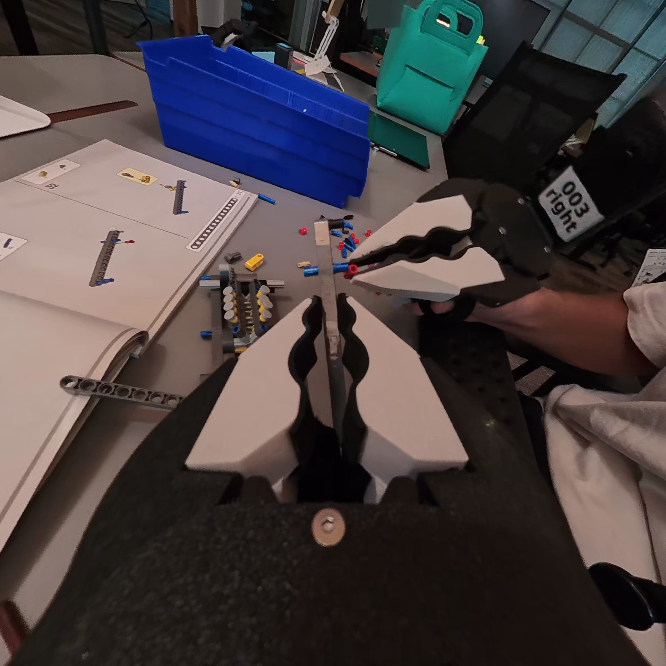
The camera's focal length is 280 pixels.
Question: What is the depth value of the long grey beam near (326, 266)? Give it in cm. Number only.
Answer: 14.7

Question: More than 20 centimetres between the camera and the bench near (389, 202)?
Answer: Yes.

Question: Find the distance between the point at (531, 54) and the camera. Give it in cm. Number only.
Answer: 98.3

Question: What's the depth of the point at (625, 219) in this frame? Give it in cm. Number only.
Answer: 264.3

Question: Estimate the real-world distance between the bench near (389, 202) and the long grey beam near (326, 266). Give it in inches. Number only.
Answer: 17.5

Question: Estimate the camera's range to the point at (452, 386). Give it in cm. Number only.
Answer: 8.5

